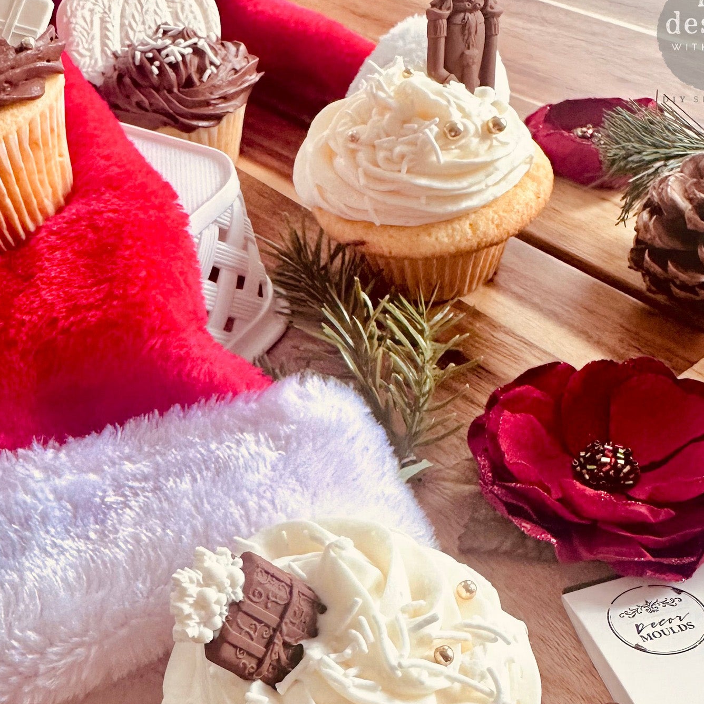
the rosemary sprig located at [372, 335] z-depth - 37 cm
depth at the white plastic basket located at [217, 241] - 40 cm
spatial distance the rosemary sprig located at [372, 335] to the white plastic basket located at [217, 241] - 6 cm
